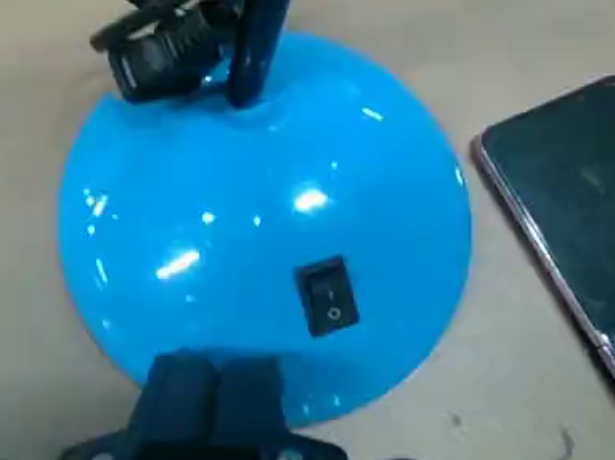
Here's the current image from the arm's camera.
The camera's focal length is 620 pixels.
How far is the black rocker switch at x=328, y=292 located from point x=297, y=262? -> ~3.1 centimetres.
Could you work out the distance between point x=203, y=334 and point x=50, y=391? -> ~5.0 centimetres.
How far away from the viewer does point x=564, y=433 sit? -> ~21.4 centimetres.
What's the camera's distance to the black rocker switch at x=328, y=292? -> ~17.7 centimetres.
Judging from the image, how far is point x=111, y=108 from point x=174, y=28? -> ~6.1 centimetres.
